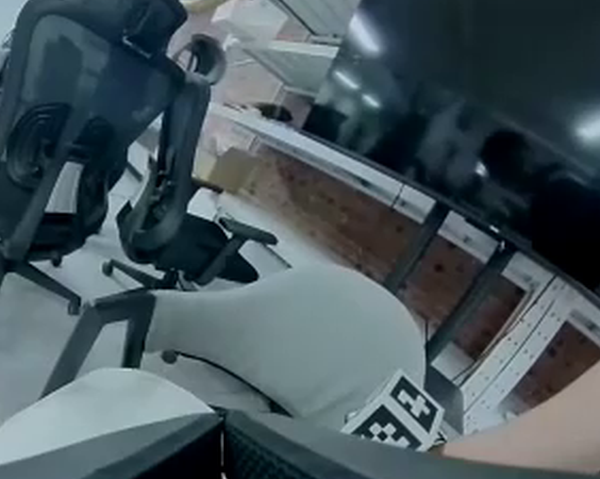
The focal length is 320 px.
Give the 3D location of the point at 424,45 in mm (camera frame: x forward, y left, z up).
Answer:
(835, -363, 534)

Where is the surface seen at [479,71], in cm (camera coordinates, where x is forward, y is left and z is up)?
(76.6, -47.5, 42.8)

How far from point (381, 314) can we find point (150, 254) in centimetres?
85.1

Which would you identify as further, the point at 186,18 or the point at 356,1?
the point at 356,1

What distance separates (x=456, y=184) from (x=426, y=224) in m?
0.161

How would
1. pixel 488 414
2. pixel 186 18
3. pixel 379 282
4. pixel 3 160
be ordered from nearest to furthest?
pixel 3 160 < pixel 186 18 < pixel 488 414 < pixel 379 282

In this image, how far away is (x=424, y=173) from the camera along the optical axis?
834mm

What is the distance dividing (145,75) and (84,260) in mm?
1127

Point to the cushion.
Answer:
[98,411]

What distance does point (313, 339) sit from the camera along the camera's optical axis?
21.32 inches

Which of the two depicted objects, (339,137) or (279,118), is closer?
(339,137)

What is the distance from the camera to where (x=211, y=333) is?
20.47 inches

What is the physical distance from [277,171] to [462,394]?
1875 millimetres

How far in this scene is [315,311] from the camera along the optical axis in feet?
1.783

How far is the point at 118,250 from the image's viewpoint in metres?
1.709

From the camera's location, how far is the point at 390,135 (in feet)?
2.890

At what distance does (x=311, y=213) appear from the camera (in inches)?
83.98

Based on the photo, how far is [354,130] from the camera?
932 millimetres
